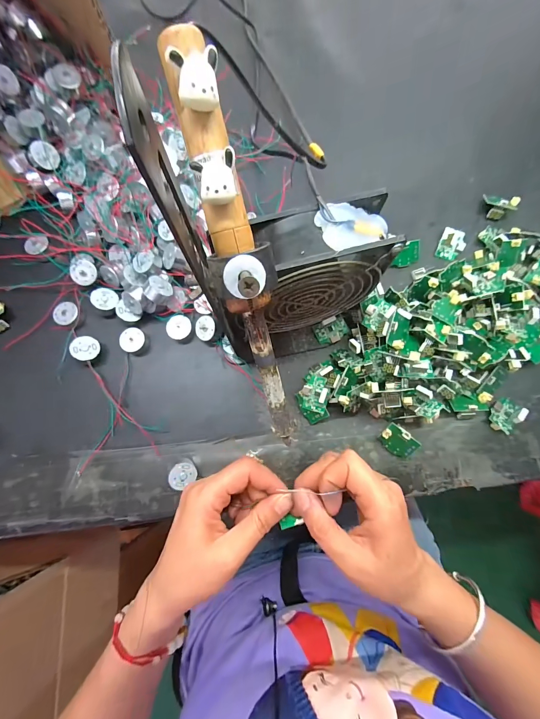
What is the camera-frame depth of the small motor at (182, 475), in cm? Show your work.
Opposite edges: (169, 485), (195, 465)
True span parallel to the image plane ≈ 2.8 cm
Apparent span = √((195 - 169)² + (485 - 465)²) = 33 px
Focal length ≈ 310 px
Depth = focal length × true span / apparent span = 310 × 2.8 / 33 = 26.3 cm
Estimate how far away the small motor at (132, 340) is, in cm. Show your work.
Opposite edges: (118, 340), (145, 340)
True span parallel to the image plane ≈ 2.6 cm
Apparent span = 145 - 118 = 27 px
Depth = focal length × true span / apparent span = 310 × 2.6 / 27 = 29.9 cm
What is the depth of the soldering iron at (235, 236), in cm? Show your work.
Opposite edges: (184, 23), (285, 442)
True span parallel to the image plane ≈ 22.0 cm
Apparent span = √((285 - 184)² + (442 - 23)²) = 431 px
Depth = focal length × true span / apparent span = 310 × 22.0 / 431 = 15.8 cm
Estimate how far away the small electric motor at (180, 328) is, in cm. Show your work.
Opposite edges: (179, 314), (179, 342)
True span parallel to the image plane ≈ 2.7 cm
Apparent span = 342 - 314 = 28 px
Depth = focal length × true span / apparent span = 310 × 2.7 / 28 = 29.9 cm
